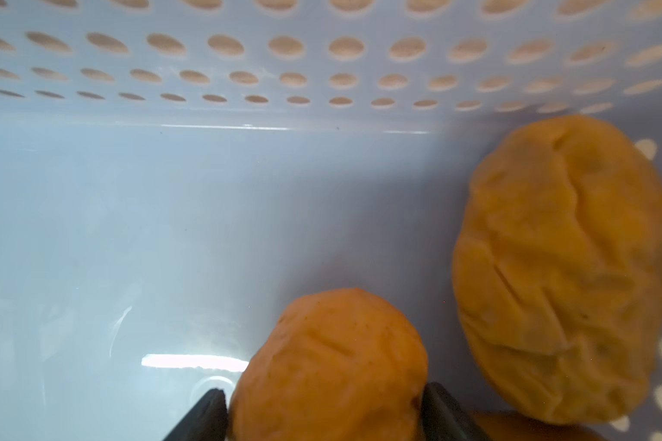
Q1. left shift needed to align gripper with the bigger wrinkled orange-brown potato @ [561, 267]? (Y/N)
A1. N

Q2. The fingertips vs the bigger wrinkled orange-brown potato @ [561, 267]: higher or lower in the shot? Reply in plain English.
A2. In the shot, the fingertips appear lower than the bigger wrinkled orange-brown potato @ [561, 267].

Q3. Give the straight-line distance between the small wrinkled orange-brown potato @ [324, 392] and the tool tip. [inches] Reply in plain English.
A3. The small wrinkled orange-brown potato @ [324, 392] sits 0.9 in from the gripper's fingertips.

